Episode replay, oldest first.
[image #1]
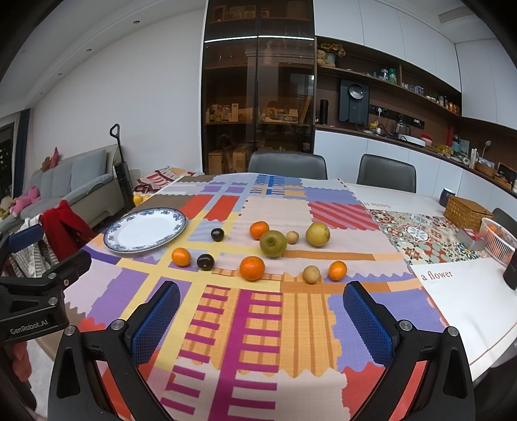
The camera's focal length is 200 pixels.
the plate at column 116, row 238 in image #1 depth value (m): 0.38
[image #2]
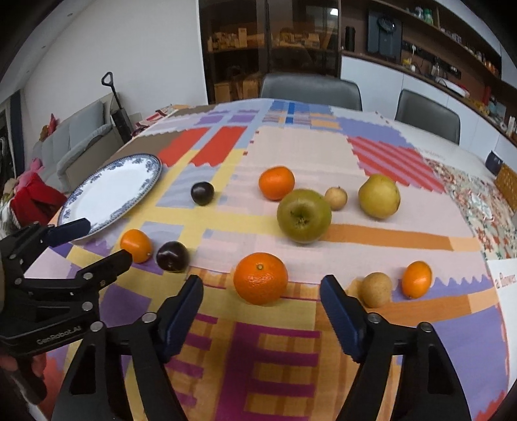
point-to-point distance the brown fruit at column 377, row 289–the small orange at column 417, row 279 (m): 0.04
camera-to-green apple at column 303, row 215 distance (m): 0.16
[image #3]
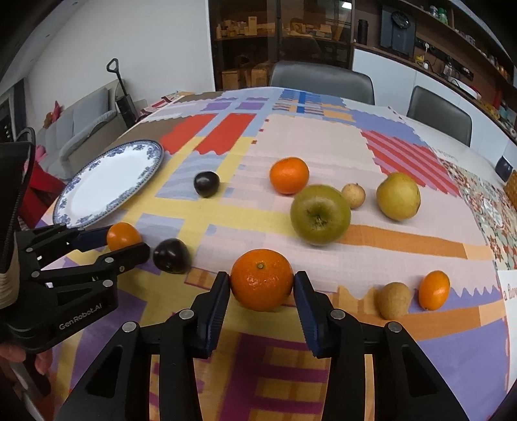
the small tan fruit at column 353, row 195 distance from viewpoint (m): 0.18
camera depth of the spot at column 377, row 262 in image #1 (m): 0.34
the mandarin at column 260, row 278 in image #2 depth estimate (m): 0.13
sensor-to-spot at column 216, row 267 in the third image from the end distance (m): 0.33
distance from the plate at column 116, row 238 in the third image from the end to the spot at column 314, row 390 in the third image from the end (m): 0.48
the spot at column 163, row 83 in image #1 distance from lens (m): 1.42
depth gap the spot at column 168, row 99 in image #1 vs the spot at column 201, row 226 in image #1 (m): 1.04
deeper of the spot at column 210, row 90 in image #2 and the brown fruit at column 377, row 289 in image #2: spot at column 210, row 90 in image #2
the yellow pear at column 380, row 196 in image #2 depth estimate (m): 0.18
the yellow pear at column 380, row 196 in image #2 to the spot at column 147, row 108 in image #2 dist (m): 2.06
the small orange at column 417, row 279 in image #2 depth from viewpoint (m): 0.13
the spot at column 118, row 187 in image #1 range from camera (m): 1.82
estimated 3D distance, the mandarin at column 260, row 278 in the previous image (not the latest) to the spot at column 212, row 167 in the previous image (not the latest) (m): 0.21
